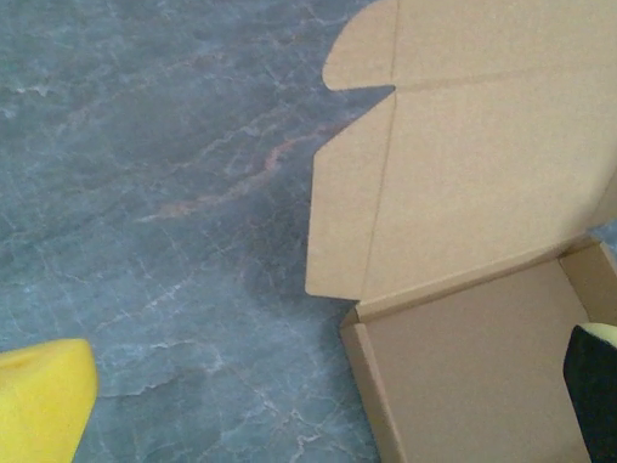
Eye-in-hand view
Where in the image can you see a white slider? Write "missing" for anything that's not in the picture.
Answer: missing
Can you see the box?
Answer: Yep.
